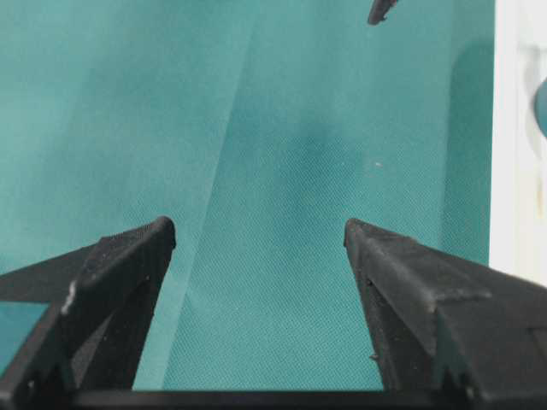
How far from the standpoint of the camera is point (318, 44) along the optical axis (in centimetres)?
32.8

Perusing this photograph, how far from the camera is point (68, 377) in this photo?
98 mm

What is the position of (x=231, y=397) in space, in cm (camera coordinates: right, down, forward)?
(-0.6, 2.8, 8.3)

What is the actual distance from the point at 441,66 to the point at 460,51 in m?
0.016

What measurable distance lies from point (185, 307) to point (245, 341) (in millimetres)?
34

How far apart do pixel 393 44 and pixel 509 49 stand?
7.2 centimetres

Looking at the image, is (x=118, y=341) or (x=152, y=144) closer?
(x=118, y=341)

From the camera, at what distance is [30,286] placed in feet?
0.314

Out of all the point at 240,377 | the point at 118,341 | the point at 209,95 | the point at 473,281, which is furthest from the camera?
the point at 209,95

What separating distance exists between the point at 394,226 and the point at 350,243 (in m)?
0.137

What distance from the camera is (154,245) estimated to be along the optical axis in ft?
0.459

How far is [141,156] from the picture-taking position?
0.299 meters

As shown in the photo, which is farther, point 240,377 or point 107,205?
point 107,205

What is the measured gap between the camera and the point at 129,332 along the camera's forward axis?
12.6cm

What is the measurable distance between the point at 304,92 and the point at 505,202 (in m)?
0.125

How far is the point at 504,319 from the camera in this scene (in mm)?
84

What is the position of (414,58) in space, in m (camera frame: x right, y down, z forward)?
(0.085, -0.090, 0.325)

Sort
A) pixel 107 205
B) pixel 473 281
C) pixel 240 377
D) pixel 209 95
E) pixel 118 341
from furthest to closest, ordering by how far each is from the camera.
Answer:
pixel 209 95
pixel 107 205
pixel 240 377
pixel 118 341
pixel 473 281

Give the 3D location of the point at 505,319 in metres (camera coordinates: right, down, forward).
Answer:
(0.035, 0.016, 0.083)

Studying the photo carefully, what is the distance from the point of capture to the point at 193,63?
321 millimetres

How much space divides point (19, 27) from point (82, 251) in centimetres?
26.5

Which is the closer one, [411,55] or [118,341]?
[118,341]

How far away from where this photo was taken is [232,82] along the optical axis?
1.040 feet
